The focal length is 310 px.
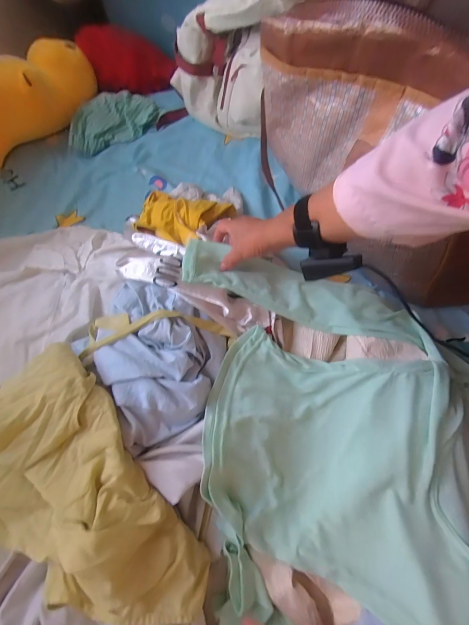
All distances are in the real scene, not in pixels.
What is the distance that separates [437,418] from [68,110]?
3.268 feet

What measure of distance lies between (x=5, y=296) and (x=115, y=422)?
352 mm

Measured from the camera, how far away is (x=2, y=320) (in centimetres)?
53.7

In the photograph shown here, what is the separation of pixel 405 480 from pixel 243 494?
211 mm

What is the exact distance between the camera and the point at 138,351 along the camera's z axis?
1.442 ft

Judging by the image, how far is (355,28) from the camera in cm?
33.7

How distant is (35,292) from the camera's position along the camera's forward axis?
546 mm

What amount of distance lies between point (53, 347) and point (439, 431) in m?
0.537

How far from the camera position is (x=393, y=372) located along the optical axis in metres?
0.433

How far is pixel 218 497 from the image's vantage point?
39.9 centimetres

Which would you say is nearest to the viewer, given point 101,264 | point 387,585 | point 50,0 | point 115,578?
point 115,578

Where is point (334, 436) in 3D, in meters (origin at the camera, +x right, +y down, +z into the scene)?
(0.144, 0.179, 0.445)

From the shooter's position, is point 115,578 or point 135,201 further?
point 135,201

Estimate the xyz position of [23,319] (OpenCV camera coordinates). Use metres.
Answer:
(-0.358, 0.012, 0.525)

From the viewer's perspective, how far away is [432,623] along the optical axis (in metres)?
0.331

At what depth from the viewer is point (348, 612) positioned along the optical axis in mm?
377

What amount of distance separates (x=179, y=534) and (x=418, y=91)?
0.589 m

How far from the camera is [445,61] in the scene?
0.307m

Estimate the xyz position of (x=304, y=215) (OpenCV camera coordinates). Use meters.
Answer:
(0.080, -0.110, 0.351)

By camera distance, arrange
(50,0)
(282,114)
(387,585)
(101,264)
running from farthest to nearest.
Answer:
(50,0), (101,264), (282,114), (387,585)

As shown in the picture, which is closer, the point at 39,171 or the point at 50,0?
the point at 39,171

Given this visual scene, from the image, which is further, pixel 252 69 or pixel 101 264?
pixel 252 69

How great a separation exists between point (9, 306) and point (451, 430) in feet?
2.372
